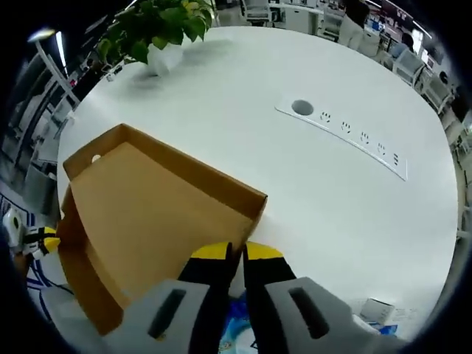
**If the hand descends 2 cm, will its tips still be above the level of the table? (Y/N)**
Y

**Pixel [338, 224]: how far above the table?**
It's 0.0 cm up.

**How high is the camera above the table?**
The camera is at 19.3 cm.

